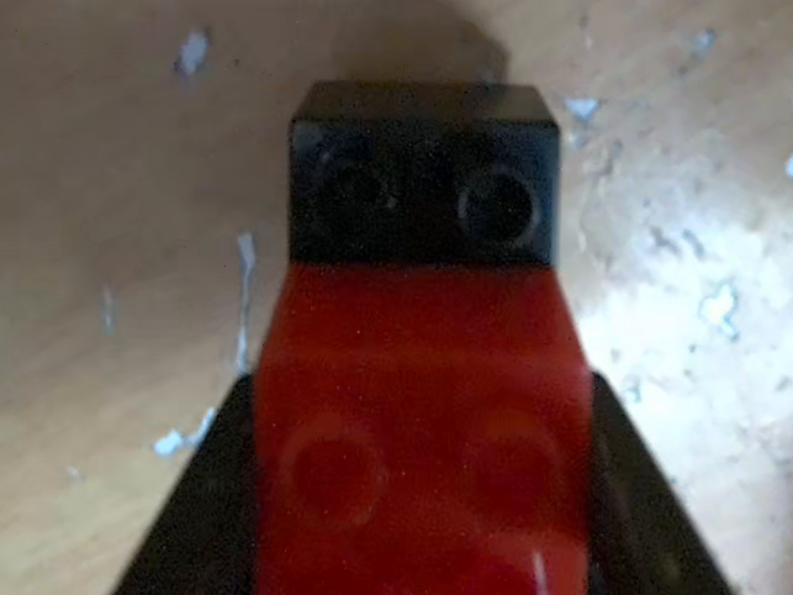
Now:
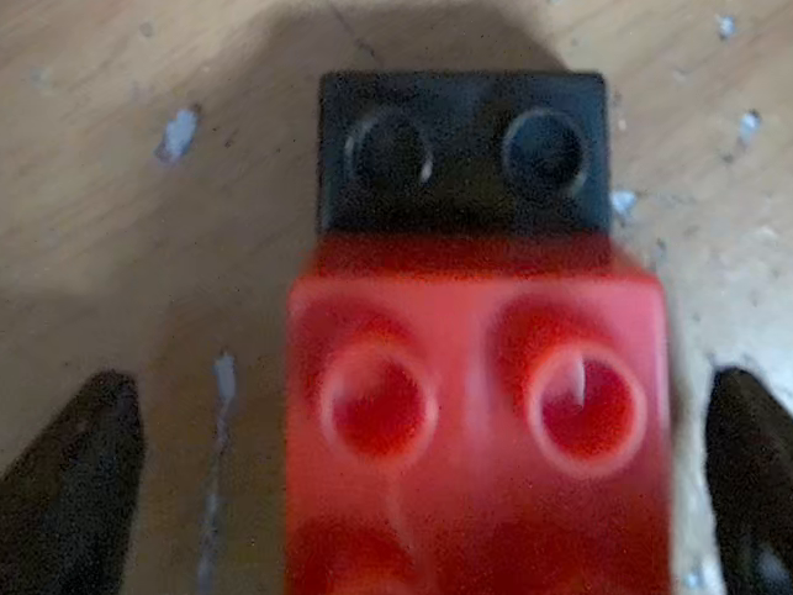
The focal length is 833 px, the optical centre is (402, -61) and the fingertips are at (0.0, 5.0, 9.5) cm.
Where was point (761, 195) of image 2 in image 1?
[709, 102]
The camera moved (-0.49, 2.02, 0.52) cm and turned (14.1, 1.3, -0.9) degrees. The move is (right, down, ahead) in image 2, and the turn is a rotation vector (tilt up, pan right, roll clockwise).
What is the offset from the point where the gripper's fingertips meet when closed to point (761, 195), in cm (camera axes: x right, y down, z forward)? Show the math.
In image 1: (709, 102)
Lens distortion: small
Corrected for the turn = (709, 102) rotated by (-14.1, -1.3, 0.9) degrees = (708, 333)
Shift in y = 333 - 195 = 138 px
Pixels from centre = 333 - (-61) = 394 px
Depth = (focal length × move down - pixels from centre × move ahead) / shift = (833 × 2.02 - 394 × 0.52) / 138 = (1682.66 - 204.88) / 138 = 1477.78 / 138 = 10.7 cm
Right of the camera ≈ 4.6 cm
Down from the camera ≈ 3.1 cm
Offset = (right, down, depth) - fingertips = (4.6, 3.1, 10.7) - (0.0, 5.0, 9.5) = (4.6, -1.9, 1.2) cm
Would closing now pinch that exact spot? no
